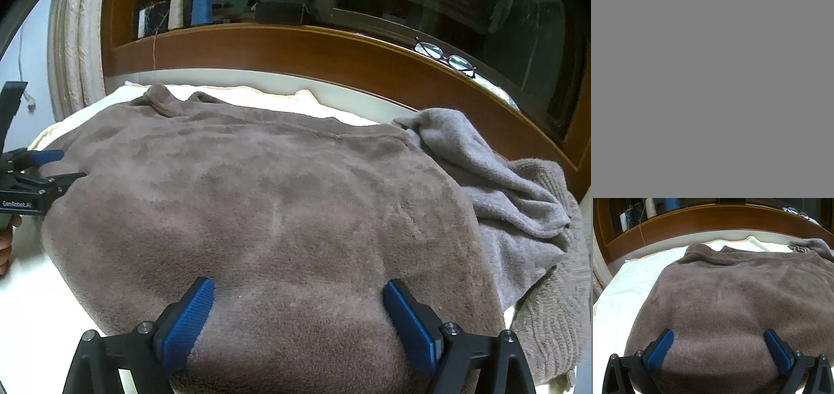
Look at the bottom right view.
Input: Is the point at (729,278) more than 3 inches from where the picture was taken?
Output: yes
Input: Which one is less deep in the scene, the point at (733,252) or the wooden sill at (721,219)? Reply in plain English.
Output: Of the point at (733,252) and the wooden sill at (721,219), the shallower in depth is the point at (733,252).
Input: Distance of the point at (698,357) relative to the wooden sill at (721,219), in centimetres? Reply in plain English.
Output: The distance from the wooden sill at (721,219) to the point at (698,357) is 40.3 centimetres.
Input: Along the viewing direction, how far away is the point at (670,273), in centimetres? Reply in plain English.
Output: Looking through the camera, the point at (670,273) is about 16.1 centimetres away.
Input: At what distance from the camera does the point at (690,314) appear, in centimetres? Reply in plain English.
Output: The distance between the lens and the point at (690,314) is 11.1 centimetres.
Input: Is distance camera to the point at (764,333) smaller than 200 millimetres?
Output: yes
